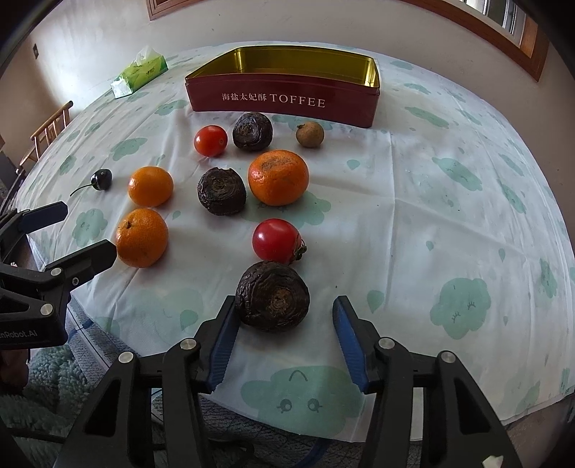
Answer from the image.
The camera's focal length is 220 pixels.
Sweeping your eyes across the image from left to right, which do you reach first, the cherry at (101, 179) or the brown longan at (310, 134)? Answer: the cherry
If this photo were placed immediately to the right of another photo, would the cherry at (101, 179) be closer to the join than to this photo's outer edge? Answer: yes
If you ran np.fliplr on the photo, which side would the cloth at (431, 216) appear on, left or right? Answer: left
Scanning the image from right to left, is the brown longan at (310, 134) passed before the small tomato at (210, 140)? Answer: yes
